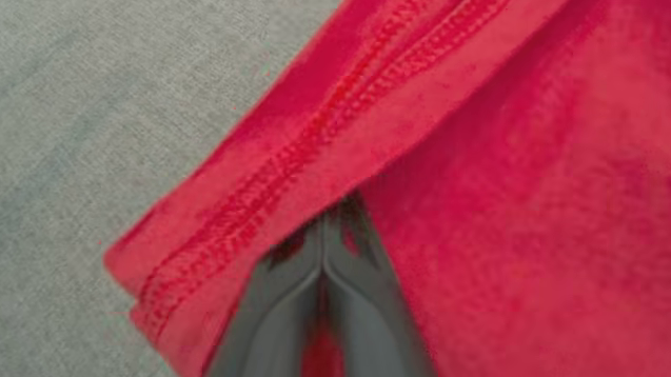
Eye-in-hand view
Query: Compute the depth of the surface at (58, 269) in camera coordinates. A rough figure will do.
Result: ~6 inches
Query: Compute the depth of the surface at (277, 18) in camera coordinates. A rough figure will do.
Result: ~7 inches
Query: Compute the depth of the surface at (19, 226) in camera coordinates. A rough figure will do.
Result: ~6 inches
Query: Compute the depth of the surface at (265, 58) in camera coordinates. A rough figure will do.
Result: ~7 inches
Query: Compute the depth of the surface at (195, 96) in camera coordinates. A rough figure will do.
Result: ~7 inches
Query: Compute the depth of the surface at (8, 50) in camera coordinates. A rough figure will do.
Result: ~8 inches
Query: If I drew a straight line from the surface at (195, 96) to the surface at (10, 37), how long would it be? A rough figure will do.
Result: ~4 inches
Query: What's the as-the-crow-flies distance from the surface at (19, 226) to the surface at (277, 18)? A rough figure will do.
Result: ~4 inches
